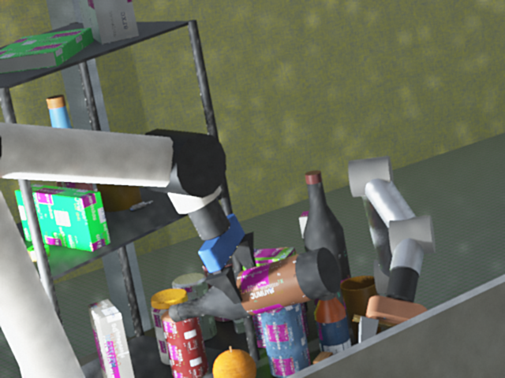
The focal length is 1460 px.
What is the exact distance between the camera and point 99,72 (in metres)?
5.55

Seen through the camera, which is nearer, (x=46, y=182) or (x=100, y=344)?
(x=100, y=344)

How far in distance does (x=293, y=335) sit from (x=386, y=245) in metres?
0.23

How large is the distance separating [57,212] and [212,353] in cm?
46.5

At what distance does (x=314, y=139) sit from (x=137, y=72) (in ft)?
2.83

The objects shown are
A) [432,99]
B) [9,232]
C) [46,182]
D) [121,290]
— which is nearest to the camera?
[9,232]

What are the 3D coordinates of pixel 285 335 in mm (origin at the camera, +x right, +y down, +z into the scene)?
(57, 253, 2521)

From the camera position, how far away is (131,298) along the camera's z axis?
283.6cm

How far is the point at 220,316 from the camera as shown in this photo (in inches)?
94.26

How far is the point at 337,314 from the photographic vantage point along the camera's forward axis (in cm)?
256.4

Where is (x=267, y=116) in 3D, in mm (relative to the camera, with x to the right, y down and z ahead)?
(59, -294, 5942)

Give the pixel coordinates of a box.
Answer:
[68, 216]

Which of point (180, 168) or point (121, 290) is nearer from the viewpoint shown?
point (180, 168)

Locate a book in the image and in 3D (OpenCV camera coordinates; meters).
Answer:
[43,50], at (-0.331, -0.221, 2.314)

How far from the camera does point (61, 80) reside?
5489 mm

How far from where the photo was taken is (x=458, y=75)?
6.37 meters

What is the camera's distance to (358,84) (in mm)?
6129

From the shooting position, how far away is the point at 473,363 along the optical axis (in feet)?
6.97

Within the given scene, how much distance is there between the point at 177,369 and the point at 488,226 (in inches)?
116.23
